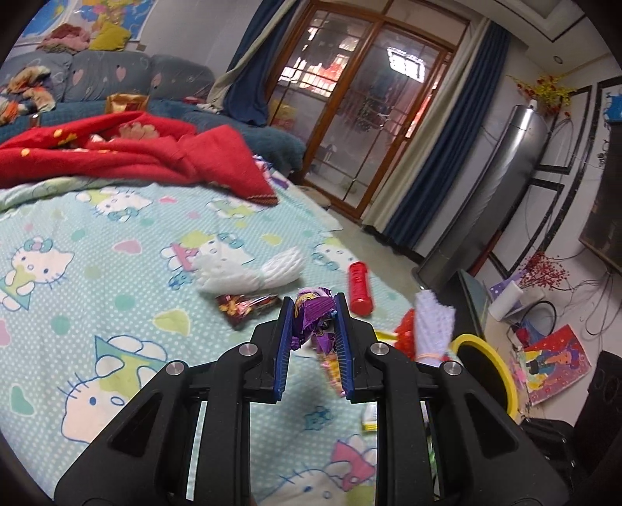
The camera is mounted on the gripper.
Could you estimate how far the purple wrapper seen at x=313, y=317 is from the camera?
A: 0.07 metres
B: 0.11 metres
B: 0.11 metres
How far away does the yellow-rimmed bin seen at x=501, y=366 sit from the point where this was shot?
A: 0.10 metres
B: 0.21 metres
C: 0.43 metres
C: 0.43 metres
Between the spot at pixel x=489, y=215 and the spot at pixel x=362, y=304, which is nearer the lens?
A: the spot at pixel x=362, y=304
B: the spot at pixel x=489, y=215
A: the spot at pixel x=362, y=304
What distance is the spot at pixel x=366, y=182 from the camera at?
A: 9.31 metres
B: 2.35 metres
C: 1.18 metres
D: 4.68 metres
B: 2.35 metres
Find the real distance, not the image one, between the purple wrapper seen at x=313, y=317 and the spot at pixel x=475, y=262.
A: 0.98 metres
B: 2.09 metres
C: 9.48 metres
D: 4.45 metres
B: 2.09 metres
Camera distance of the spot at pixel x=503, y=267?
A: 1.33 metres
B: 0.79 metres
A: 1.33 metres
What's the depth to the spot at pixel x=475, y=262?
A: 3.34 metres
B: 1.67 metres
B: 1.67 metres
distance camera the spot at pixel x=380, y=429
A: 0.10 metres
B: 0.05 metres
B: 0.05 metres
